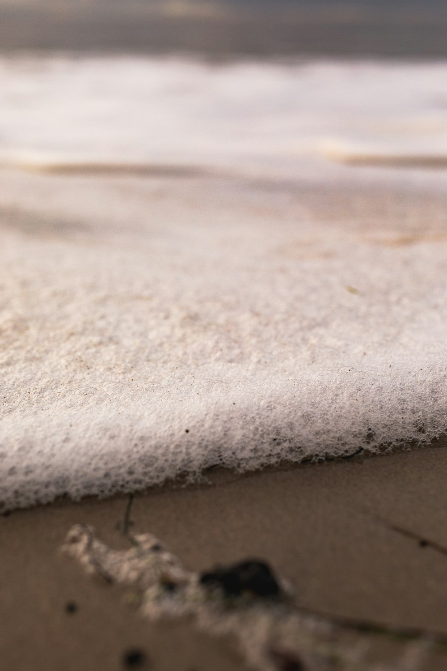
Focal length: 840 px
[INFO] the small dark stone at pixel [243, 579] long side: 3.7 cm
